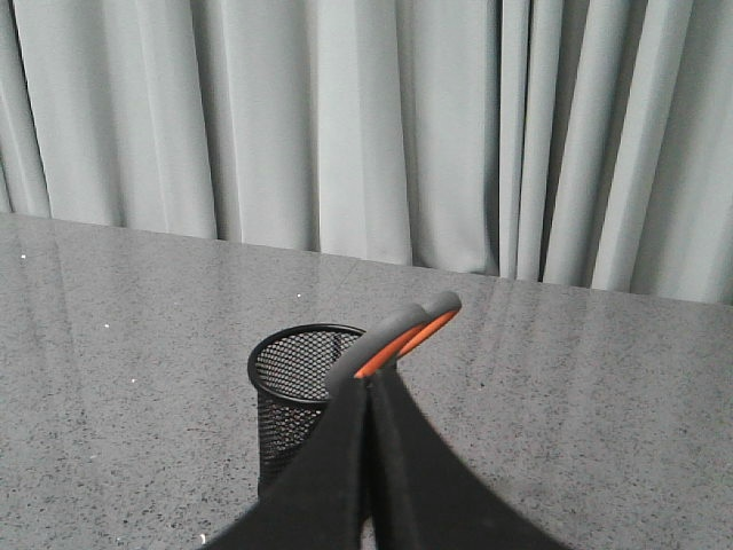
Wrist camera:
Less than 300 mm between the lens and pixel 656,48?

no

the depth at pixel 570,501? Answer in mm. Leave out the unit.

372

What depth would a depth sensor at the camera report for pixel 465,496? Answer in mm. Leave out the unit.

70

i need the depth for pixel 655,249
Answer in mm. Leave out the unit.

725

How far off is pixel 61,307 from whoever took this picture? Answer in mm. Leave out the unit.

594

